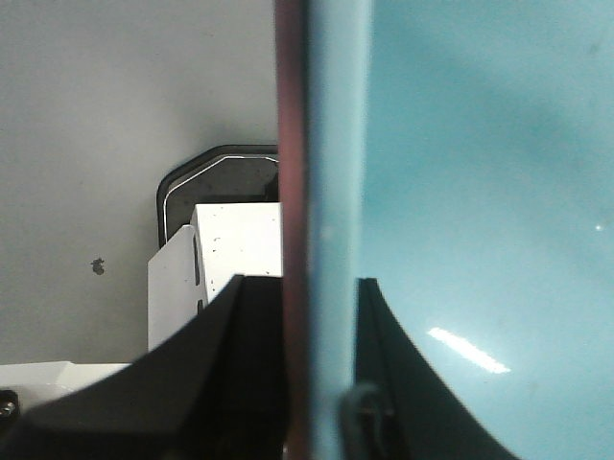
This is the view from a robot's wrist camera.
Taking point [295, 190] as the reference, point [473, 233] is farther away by 4.1 inches.
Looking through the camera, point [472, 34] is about 6.3 inches away.
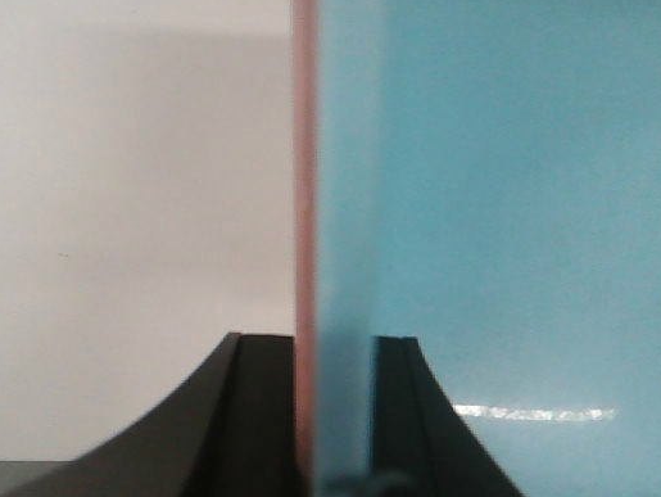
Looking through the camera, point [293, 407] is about 3.6 inches away.
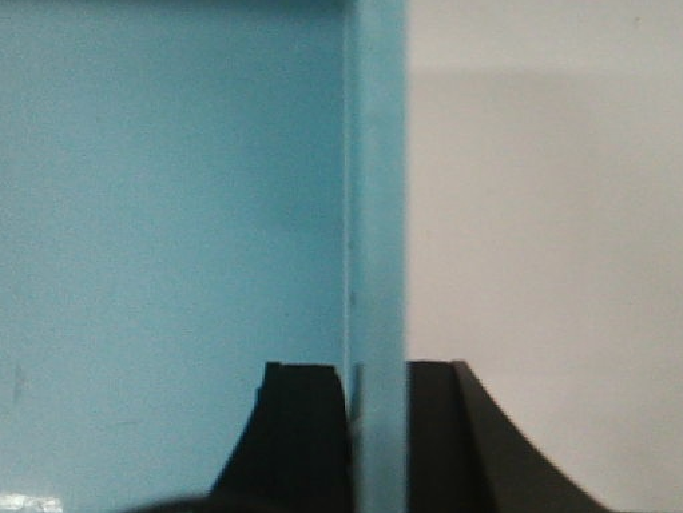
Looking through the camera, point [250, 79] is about 7.1 inches away.
